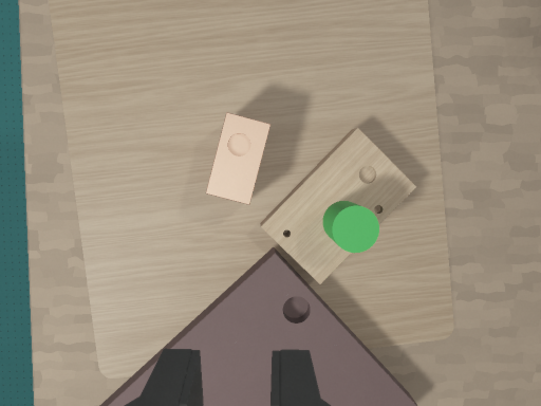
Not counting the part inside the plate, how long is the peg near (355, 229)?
Approx. 2.0 inches
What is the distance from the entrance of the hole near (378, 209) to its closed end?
Approx. 0.3 inches
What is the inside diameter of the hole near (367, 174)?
Approx. 0.6 inches
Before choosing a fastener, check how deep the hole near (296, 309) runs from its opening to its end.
Approx. 0.6 inches
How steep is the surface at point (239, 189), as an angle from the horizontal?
Approx. 0 degrees
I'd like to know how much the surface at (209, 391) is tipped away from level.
Approx. 0 degrees
